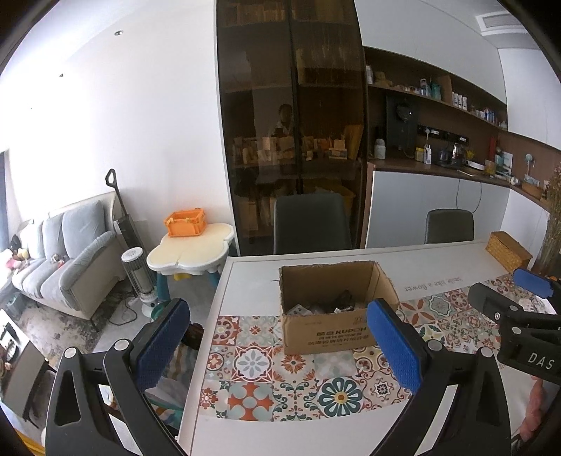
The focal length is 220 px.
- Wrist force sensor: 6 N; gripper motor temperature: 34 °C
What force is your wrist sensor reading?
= 6 N
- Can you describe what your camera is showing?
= Your gripper's dark fingers with blue pads reach over a white table with a patterned covering and a cardboard box, in a room with a grey sofa, dark chairs, a tall glass-fronted cabinet and a counter with shelves.
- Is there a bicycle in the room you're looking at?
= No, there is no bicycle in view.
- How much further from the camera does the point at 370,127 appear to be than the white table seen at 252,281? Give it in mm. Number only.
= 632
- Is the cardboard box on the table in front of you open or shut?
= The cardboard box is open at the top.
